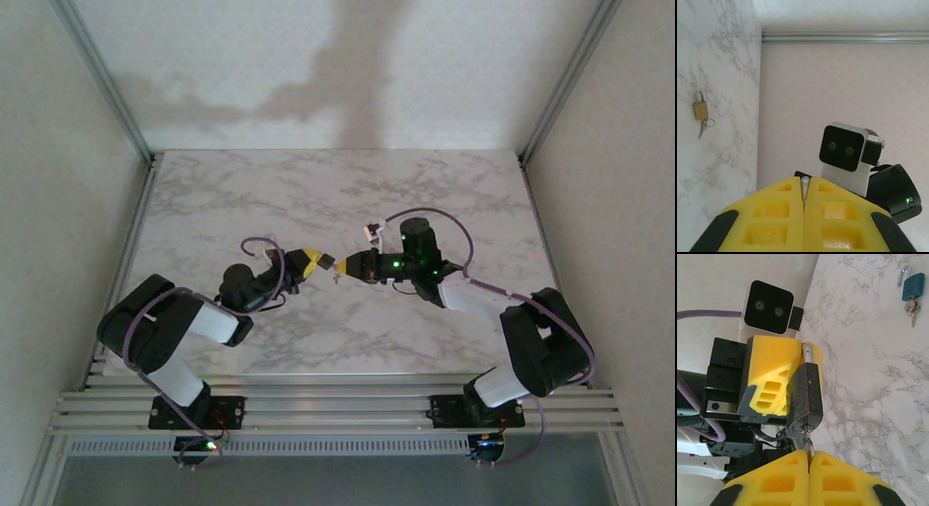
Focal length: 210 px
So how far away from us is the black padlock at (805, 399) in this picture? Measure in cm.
9.4 cm.

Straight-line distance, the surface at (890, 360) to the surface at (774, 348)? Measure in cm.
19.2 cm.

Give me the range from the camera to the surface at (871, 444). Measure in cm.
27.2 cm.

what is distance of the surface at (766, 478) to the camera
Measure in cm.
7.0 cm.

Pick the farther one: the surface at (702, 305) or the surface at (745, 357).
The surface at (702, 305).

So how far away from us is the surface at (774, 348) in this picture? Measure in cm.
12.5 cm.

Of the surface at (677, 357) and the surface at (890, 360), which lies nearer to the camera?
The surface at (890, 360).

